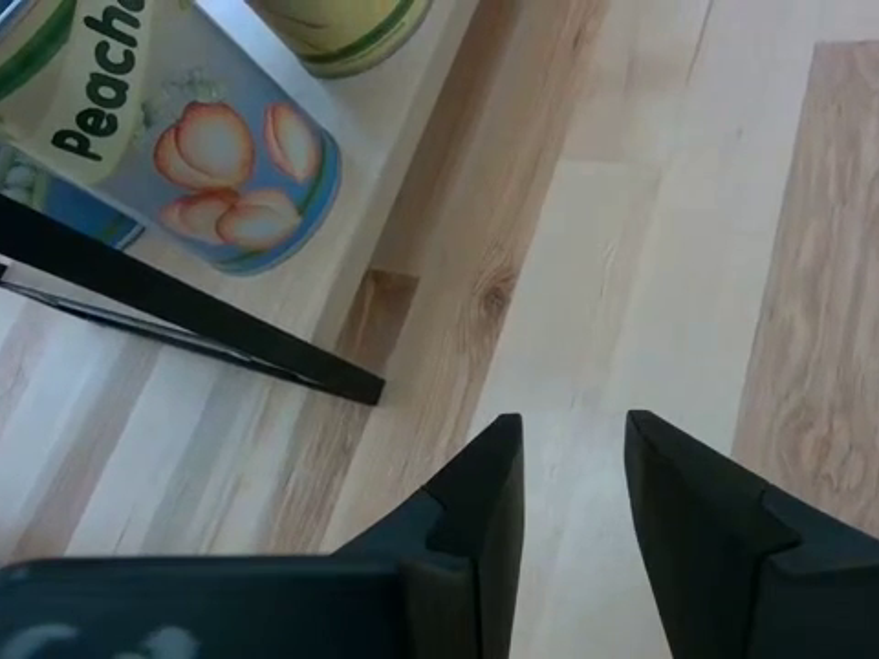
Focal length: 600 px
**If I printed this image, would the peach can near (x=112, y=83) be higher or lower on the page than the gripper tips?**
In the image, the peach can near (x=112, y=83) appears higher than the gripper tips.

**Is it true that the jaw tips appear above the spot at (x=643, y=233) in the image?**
No.

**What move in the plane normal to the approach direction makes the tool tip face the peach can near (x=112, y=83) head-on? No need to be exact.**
Go 11 cm left and 6 cm up.

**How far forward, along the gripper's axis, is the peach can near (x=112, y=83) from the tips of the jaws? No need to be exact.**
That'd be 6 cm.

